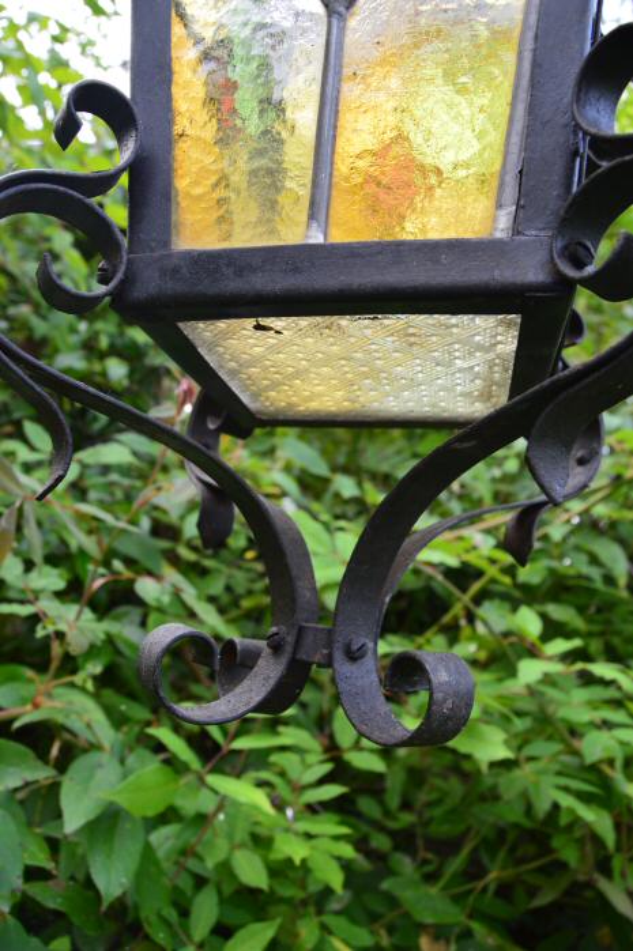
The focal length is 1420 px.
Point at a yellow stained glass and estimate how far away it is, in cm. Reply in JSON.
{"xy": [365, 366], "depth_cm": 68.2}
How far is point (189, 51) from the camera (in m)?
0.643
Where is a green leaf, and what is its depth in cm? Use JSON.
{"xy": [113, 852], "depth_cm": 87.8}
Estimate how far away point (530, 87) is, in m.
0.601
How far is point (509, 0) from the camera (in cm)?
60.3
